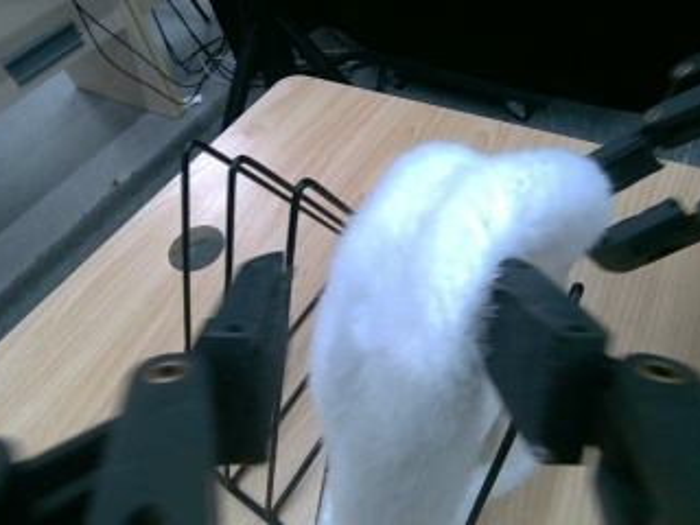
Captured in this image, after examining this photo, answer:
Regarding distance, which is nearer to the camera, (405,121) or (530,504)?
(530,504)

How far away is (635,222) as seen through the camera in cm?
19.1

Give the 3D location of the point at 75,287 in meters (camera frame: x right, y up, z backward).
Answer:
(-0.229, -0.021, -0.387)

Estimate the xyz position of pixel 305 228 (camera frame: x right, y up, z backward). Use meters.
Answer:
(-0.038, 0.028, -0.396)

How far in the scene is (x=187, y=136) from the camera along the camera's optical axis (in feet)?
4.838

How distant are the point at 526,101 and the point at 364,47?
1.704ft

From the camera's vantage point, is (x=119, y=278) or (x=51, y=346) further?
(x=119, y=278)

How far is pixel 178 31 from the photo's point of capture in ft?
6.149

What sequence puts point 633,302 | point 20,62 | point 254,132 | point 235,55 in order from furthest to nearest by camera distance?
point 235,55 → point 20,62 → point 254,132 → point 633,302

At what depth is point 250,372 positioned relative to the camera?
7.3 cm

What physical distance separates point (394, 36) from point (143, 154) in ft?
2.741

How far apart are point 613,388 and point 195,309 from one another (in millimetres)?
329

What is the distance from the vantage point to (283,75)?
1391 mm

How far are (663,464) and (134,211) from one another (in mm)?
1411

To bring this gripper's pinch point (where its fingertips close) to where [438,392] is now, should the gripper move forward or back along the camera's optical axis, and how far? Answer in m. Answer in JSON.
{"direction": "back", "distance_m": 0.023}

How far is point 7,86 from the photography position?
3.632 ft

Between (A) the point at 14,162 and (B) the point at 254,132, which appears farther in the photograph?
(A) the point at 14,162

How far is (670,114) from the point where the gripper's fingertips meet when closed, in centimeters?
16.8

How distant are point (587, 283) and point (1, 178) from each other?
5.686 feet

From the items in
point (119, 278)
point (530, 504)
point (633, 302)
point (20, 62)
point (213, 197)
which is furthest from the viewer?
point (20, 62)

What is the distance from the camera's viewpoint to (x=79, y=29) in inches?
47.26

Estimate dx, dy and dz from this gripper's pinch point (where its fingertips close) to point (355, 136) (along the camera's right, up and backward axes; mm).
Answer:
(0, 129, -346)

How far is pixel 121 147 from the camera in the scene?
148.1cm

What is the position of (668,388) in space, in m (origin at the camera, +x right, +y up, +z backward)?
(0.044, -0.017, -0.066)

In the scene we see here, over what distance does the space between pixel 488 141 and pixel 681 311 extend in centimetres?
20.7

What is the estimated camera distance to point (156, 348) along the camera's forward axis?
34.2 centimetres

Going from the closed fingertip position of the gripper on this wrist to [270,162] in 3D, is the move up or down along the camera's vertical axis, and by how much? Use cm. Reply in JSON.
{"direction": "up", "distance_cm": 10.3}
